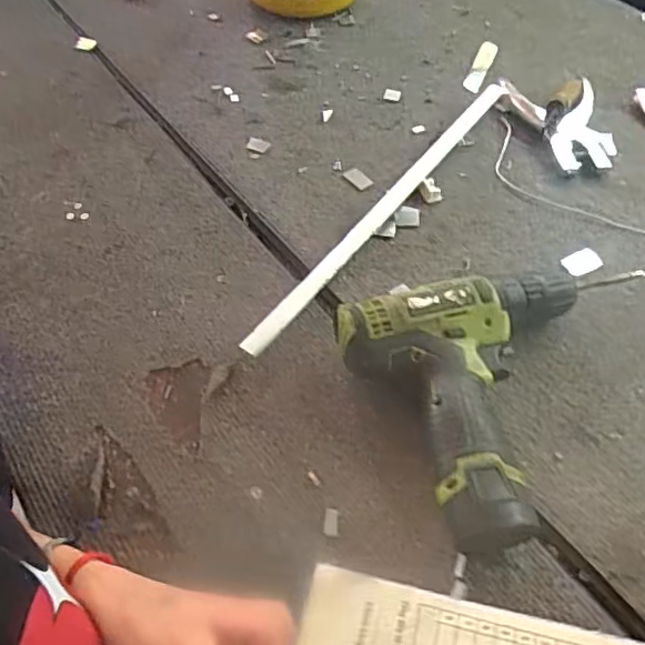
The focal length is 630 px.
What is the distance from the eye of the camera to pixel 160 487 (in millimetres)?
421

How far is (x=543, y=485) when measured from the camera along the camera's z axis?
41.8 cm

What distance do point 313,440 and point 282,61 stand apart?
44.7cm

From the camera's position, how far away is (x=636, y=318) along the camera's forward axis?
50.1cm

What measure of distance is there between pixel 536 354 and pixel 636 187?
0.238 metres

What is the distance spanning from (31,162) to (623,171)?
56.7 centimetres

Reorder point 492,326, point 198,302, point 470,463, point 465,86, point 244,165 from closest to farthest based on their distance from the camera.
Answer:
point 470,463
point 492,326
point 198,302
point 244,165
point 465,86

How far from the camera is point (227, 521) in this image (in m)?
0.407

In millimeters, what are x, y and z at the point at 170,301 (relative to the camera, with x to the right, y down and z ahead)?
(-122, -17, 508)

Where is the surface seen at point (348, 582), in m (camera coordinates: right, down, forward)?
(0.011, 0.109, 0.269)

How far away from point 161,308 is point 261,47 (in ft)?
1.192

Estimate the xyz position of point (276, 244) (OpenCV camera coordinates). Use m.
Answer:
(-0.039, -0.067, 0.541)

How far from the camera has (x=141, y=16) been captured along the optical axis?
0.731 m

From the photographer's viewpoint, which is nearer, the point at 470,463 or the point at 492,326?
the point at 470,463

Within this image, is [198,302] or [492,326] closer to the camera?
[492,326]

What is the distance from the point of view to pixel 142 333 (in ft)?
1.605

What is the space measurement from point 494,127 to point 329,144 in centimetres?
17.5

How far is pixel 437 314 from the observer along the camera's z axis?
439mm

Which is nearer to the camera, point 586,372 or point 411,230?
point 586,372

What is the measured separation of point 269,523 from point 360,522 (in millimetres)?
58

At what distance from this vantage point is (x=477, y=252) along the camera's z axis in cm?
54.0

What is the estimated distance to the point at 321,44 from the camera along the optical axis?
70.8cm

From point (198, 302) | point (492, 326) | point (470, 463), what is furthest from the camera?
point (198, 302)
